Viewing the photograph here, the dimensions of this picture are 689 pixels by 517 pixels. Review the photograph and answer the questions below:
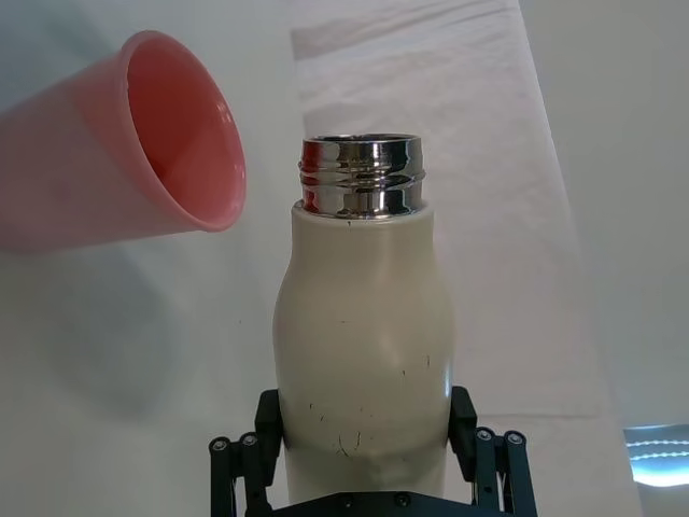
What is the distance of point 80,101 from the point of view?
0.12 metres

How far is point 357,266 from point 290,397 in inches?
2.18

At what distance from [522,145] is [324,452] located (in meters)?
0.50

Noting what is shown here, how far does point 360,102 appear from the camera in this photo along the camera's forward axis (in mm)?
601

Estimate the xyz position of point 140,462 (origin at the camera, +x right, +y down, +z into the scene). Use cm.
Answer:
(-10.0, 9.4, 20.1)

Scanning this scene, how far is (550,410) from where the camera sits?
49.3cm

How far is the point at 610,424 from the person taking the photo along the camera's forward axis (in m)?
0.48

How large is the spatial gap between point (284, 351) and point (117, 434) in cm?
10.7

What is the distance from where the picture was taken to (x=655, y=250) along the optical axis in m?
0.68

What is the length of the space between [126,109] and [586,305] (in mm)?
521

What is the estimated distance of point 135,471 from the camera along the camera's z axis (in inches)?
7.76

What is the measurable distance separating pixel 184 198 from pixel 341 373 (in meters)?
0.10

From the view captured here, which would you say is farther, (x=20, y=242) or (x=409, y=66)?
(x=409, y=66)

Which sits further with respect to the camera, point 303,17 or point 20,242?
point 303,17

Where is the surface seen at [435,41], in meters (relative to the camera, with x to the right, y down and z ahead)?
(0.120, -0.309, 0.582)

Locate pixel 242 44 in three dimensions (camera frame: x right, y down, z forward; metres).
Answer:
(-0.106, -0.221, 0.422)

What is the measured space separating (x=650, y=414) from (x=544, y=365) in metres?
0.32

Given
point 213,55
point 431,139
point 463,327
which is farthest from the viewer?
point 431,139

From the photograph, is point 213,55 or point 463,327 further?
point 463,327

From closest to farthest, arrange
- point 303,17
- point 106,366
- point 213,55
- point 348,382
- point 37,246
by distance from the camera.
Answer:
1. point 348,382
2. point 37,246
3. point 106,366
4. point 213,55
5. point 303,17

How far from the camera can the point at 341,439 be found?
144 millimetres

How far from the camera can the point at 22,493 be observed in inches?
5.88

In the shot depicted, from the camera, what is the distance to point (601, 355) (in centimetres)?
48.8
